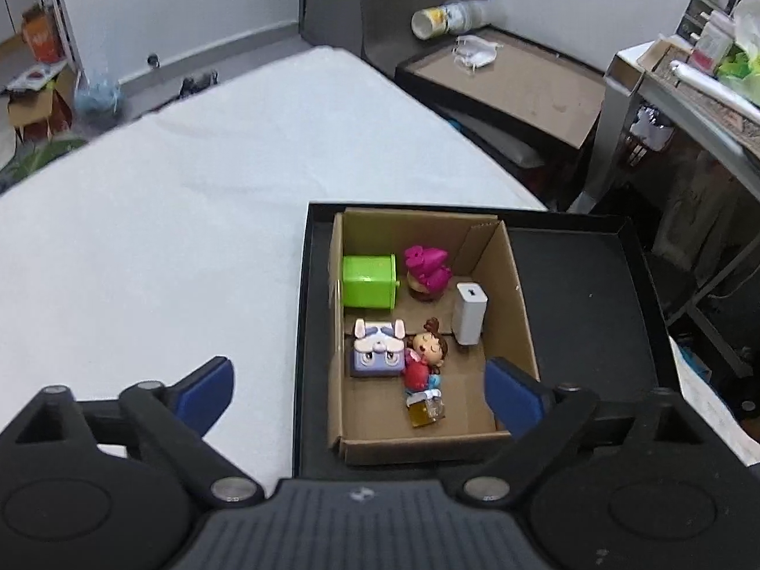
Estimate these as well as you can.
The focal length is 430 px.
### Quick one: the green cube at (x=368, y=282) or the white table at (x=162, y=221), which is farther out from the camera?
The white table.

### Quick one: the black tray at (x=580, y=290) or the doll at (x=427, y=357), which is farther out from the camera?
The black tray.

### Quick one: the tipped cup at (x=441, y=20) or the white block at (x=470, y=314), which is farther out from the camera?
The tipped cup.

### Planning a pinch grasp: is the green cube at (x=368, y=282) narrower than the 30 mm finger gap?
No.

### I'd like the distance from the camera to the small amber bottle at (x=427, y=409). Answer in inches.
13.1 in.

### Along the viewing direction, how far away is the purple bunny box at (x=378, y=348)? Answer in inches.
13.8 in.

